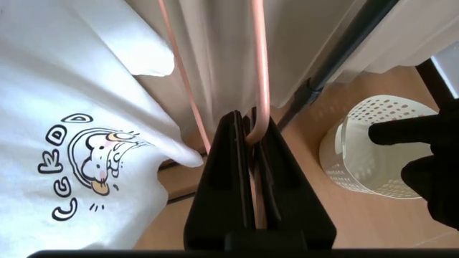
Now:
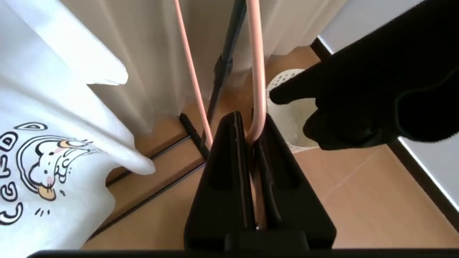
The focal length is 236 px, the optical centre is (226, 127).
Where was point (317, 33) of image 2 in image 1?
[432, 53]
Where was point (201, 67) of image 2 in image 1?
[278, 75]
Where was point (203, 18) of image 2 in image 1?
[293, 24]
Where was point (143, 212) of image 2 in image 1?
[186, 206]
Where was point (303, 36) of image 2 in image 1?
[410, 55]
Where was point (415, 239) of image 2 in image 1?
out of view
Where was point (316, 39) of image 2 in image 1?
[428, 61]
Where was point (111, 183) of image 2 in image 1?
[164, 170]
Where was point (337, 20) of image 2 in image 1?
out of view
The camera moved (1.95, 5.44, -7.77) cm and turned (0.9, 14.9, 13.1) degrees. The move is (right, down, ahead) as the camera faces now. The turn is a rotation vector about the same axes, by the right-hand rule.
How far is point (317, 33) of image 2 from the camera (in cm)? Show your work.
Match in image 1: (432, 53)
Lens distortion: small
With the camera's turn undone = (432, 53) rotated by (-0.9, -14.9, -13.1) degrees = (325, 37)
Disparity in x = 325 − 317 = 8 px, too small to triangulate
Estimated depth ≈ 137.5 cm
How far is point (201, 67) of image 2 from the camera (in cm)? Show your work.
Match in image 1: (278, 75)
Lens distortion: small
With the camera's turn undone = (278, 75) rotated by (-0.9, -14.9, -13.1) degrees = (204, 76)
Disparity in y = 76 − 67 = 9 px, too small to triangulate
Estimated depth ≈ 95.6 cm
